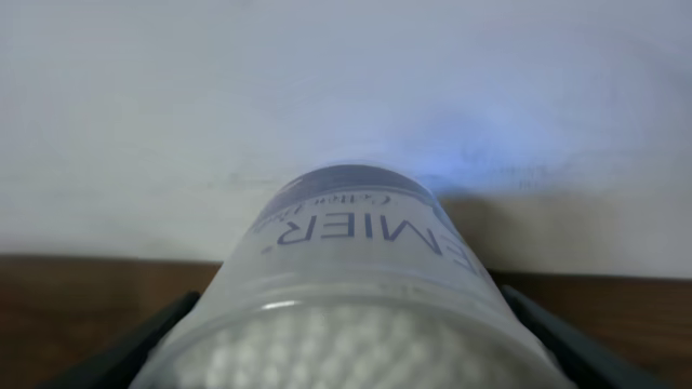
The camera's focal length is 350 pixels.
For this image, determine the depth of the spot at pixel x=311, y=281. Round it. 2 inches
Which is further off, the spot at pixel x=527, y=147 or the spot at pixel x=171, y=136? the spot at pixel x=171, y=136
Between the spot at pixel x=171, y=136 and the spot at pixel x=355, y=237, how far is it? Round it. 11 inches
What distance separates the spot at pixel x=20, y=40 from the spot at pixel x=527, y=147? Round it. 15 inches
Quick one: depth of the spot at pixel x=90, y=256? Round it. 21 inches
closer to camera: the spot at pixel x=355, y=237 or the spot at pixel x=290, y=160? the spot at pixel x=355, y=237
Quick check: how far is the spot at pixel x=290, y=160 from the spot at pixel x=311, y=281? Round it. 10 inches
